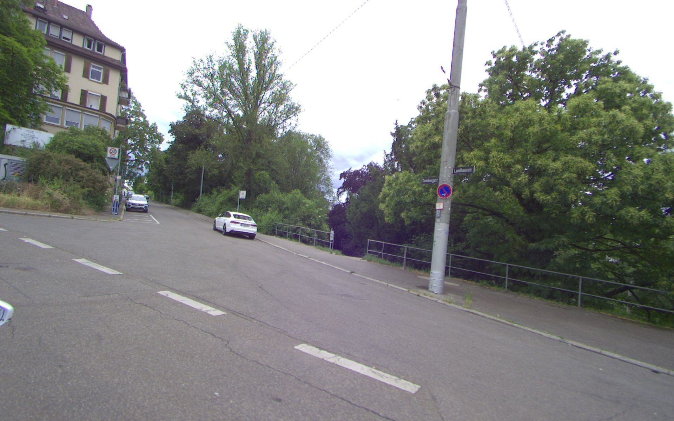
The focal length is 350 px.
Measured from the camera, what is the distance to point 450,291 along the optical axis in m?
10.7

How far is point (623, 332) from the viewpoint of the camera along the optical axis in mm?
7981

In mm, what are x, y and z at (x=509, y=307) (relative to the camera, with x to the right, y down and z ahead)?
(4614, 2267, 9324)

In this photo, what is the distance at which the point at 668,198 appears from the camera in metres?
7.77

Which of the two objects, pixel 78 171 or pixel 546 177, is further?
pixel 78 171

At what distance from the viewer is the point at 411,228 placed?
19.4 metres

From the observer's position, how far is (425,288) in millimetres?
10712

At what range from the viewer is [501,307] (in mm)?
9127

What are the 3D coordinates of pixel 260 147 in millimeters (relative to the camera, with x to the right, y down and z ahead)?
(-7230, -6490, 32062)

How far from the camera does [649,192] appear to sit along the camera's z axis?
8.35m

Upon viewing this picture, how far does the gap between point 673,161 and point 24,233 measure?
56.2 feet

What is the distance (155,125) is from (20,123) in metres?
39.1

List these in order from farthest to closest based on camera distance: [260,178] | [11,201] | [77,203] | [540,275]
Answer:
[260,178] → [77,203] → [11,201] → [540,275]

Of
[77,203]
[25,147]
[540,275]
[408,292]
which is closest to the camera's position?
[408,292]

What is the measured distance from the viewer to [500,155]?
387 inches

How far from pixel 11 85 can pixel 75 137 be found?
19.3 feet

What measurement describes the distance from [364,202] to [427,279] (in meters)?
10.0

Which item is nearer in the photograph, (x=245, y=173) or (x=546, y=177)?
(x=546, y=177)

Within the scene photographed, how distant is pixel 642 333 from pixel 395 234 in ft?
44.0

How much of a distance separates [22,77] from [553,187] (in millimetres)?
34354

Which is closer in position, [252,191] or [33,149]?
[33,149]

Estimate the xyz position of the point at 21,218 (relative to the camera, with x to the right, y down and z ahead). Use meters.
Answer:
(-12.59, -0.05, 13.77)

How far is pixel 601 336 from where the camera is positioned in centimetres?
746
